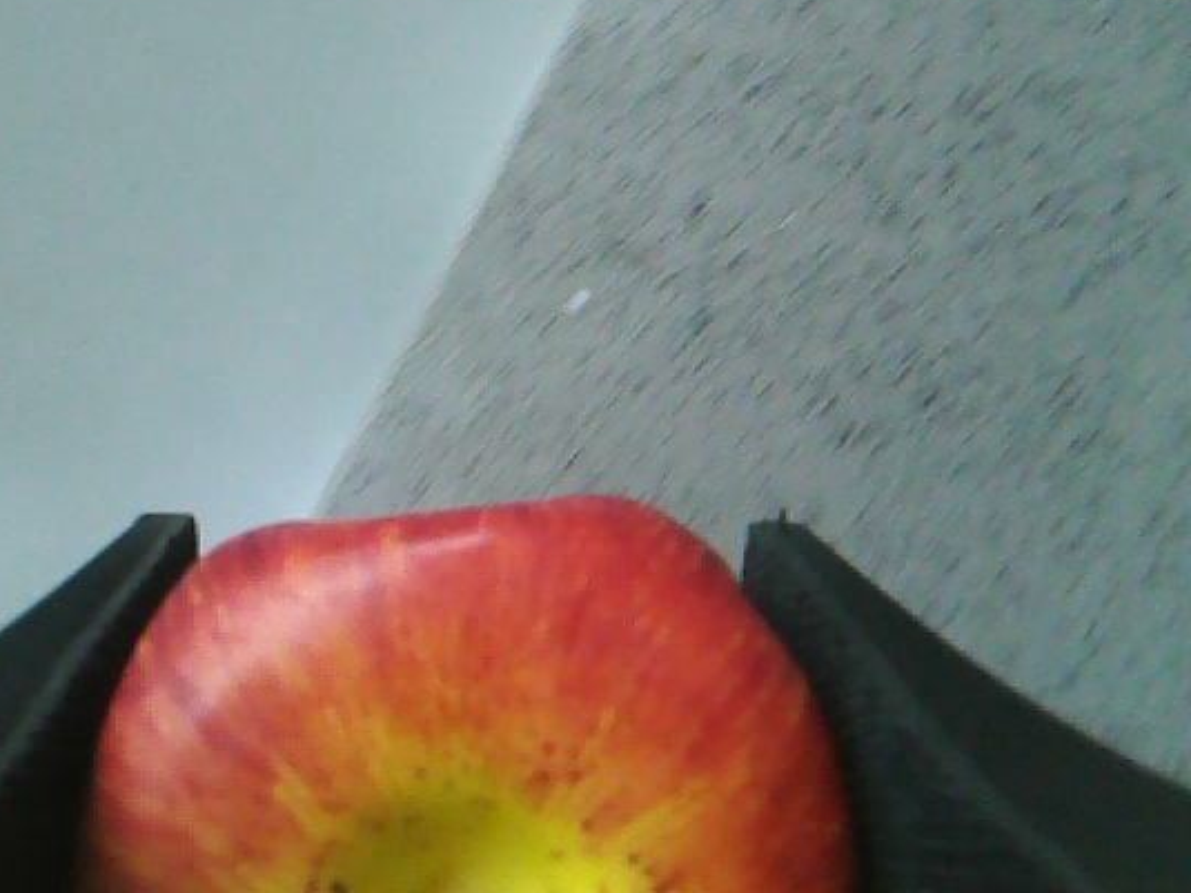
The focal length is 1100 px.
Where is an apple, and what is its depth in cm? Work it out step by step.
Position in the image: (515, 698)
Edge pixels: (116, 694), (811, 694)
Size in the image = 811 − 116 = 695 px
Real size ≈ 5.6 cm
Distance = focal length × real size / size in the image = 1100 × 5.6 / 695 = 8.9 cm
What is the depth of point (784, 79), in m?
0.299
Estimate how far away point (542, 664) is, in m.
0.085
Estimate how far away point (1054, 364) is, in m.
0.256
